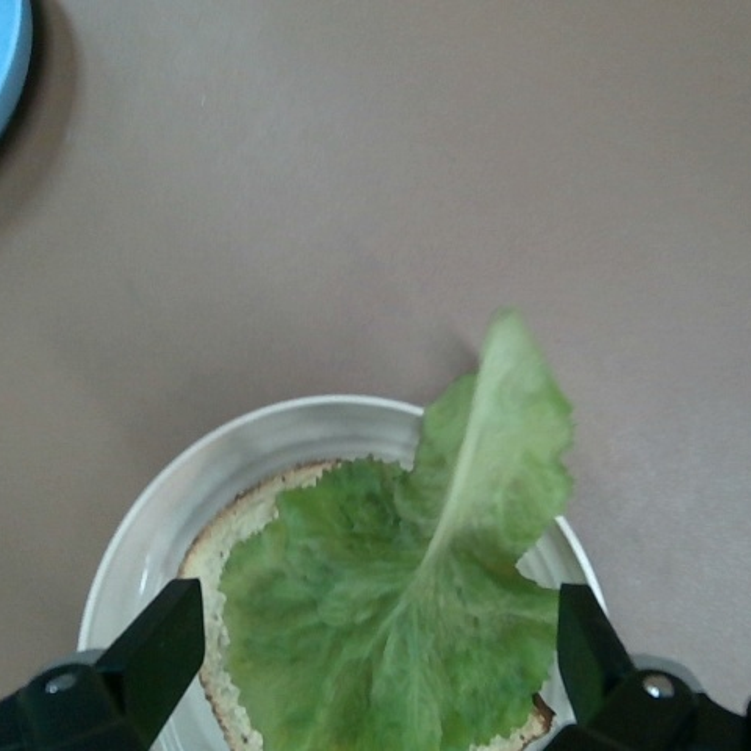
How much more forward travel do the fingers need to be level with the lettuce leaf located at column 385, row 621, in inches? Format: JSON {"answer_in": 1}
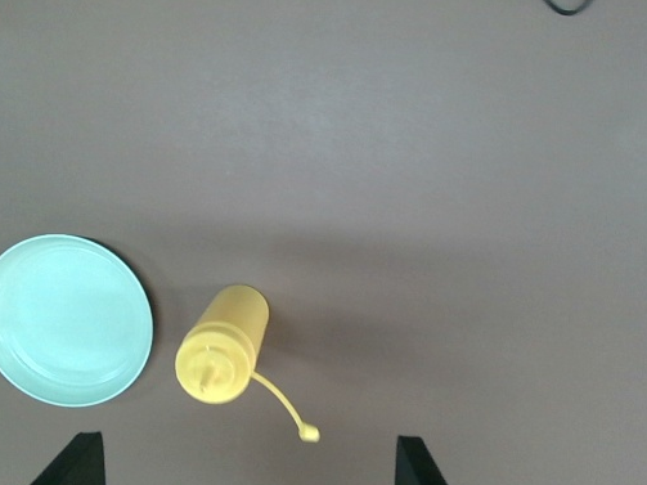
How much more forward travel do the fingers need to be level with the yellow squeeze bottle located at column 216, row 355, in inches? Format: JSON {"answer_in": 9}
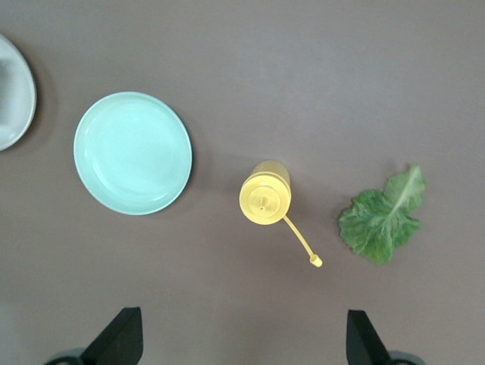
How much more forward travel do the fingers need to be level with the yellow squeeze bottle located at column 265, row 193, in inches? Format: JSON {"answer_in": 10}
